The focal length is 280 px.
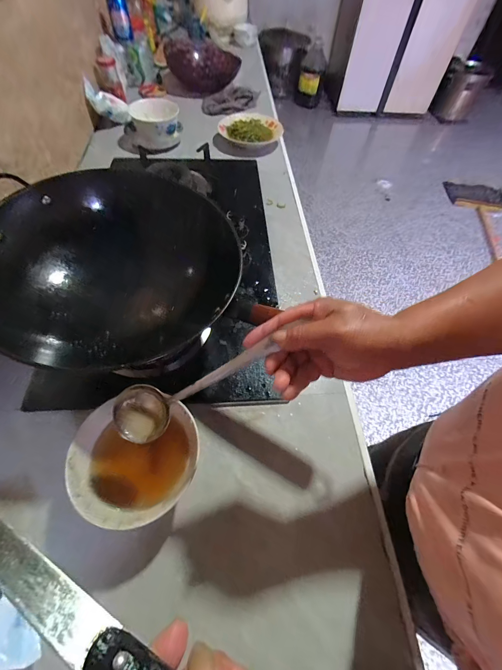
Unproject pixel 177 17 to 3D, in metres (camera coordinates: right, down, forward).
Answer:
(-0.471, -2.049, 1.834)

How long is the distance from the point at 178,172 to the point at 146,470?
700 mm

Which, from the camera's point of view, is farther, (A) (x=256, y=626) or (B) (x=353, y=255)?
(B) (x=353, y=255)

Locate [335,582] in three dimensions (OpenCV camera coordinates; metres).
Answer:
(0.103, 0.302, 0.347)

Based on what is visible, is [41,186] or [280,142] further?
[280,142]

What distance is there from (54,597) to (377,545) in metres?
0.379

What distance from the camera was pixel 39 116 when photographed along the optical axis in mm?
613

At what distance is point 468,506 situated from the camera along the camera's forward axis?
0.218 meters

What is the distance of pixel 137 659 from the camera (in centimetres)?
12.3

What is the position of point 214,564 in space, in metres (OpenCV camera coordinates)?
(-0.045, 0.283, 0.350)

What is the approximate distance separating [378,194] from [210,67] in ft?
4.691

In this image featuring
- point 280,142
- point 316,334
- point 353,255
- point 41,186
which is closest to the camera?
point 316,334

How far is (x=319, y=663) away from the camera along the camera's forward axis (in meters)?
0.304

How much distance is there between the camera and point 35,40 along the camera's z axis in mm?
629

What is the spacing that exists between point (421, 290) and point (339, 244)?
53.5 centimetres

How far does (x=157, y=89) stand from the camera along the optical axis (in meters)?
1.094

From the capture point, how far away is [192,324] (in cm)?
48.3

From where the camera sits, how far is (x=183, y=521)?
1.210 feet

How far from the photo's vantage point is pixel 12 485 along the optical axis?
0.379 metres

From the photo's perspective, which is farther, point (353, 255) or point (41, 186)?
point (353, 255)

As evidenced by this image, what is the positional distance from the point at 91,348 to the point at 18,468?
0.609 ft

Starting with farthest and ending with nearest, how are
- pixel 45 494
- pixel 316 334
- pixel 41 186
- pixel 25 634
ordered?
1. pixel 41 186
2. pixel 45 494
3. pixel 25 634
4. pixel 316 334

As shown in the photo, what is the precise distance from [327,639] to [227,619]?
0.370ft
